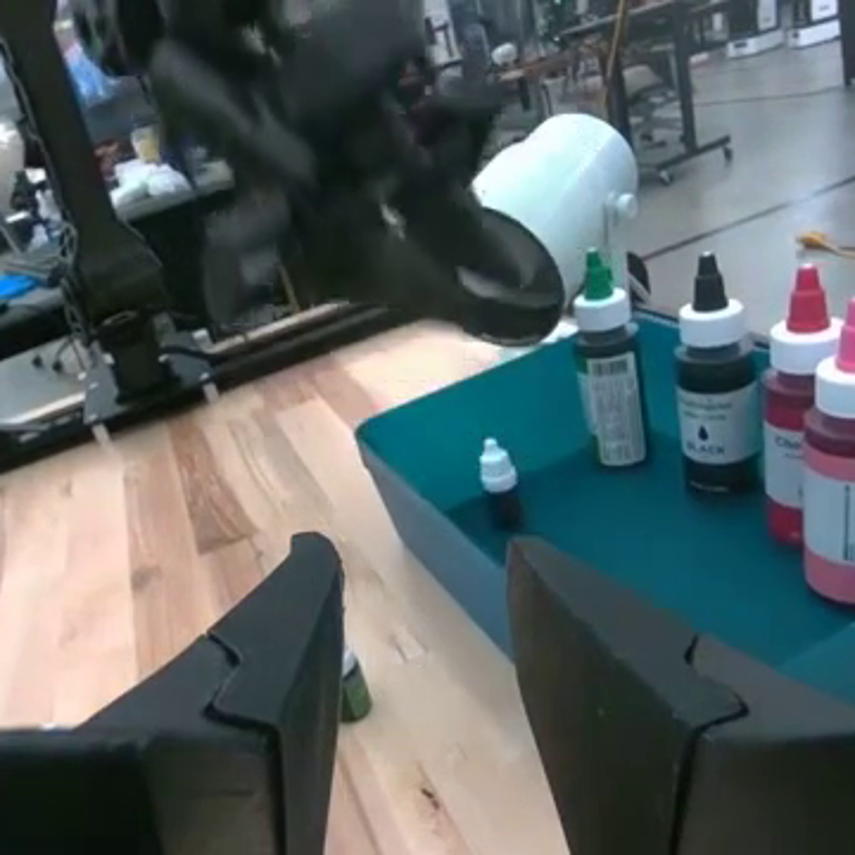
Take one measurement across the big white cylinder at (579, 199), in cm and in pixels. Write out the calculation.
True span ~ 9.9 cm
Endpoints: (523, 140), (621, 244)
Span in the image = sqrt((621 - 523)**2 + (244 - 140)**2) = 143 px
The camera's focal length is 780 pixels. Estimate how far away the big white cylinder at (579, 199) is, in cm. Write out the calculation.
Distance = focal length * true span / span in the image = 780 * 9.9 / 143 = 54.0 cm
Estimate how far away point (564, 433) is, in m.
0.465
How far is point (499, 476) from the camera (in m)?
0.405
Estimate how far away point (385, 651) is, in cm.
35.4
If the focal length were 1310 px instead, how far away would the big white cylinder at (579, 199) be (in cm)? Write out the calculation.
Distance = focal length * true span / span in the image = 1310 * 9.9 / 143 = 90.7 cm
